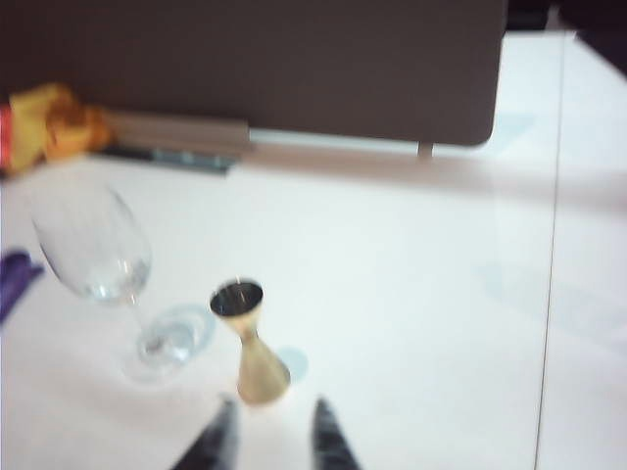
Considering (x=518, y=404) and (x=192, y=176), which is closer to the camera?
(x=518, y=404)

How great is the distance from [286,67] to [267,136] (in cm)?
18.0

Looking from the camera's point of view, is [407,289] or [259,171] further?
[259,171]

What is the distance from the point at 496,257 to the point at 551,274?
61 mm

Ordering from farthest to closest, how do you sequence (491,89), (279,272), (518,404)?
1. (491,89)
2. (279,272)
3. (518,404)

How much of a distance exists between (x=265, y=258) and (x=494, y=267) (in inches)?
11.12

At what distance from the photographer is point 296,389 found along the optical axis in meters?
0.428

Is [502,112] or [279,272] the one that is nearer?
[279,272]

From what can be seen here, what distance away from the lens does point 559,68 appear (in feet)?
3.159

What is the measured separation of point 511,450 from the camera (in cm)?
36.1

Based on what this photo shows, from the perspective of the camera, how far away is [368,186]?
69.1 cm

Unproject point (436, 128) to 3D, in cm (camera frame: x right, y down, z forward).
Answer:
(18.0, -16.1, 68.3)

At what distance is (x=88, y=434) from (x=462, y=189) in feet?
1.798

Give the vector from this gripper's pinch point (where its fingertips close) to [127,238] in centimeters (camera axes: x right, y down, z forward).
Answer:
(-16.3, -3.3, 30.6)

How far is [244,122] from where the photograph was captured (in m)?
0.810

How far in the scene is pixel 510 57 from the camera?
1045 millimetres

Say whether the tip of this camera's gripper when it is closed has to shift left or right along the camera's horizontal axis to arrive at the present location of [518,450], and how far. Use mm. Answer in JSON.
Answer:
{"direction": "right", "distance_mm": 170}

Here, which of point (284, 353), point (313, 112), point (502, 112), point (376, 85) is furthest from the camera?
point (502, 112)

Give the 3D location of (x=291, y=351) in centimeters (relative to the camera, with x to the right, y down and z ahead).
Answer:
(-2.9, 12.2, 46.3)

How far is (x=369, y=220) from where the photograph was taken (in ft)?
2.043

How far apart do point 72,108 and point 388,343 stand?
82.4cm

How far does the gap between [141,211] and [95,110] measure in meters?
0.348

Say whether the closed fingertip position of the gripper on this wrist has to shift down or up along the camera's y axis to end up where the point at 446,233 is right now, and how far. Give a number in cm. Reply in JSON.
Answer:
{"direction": "up", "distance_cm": 3.7}

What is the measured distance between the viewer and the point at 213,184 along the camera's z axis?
0.755 metres

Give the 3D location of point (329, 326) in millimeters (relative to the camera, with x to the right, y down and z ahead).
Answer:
(11, 101, 482)

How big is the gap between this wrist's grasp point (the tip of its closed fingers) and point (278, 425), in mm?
334

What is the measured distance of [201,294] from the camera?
545 mm
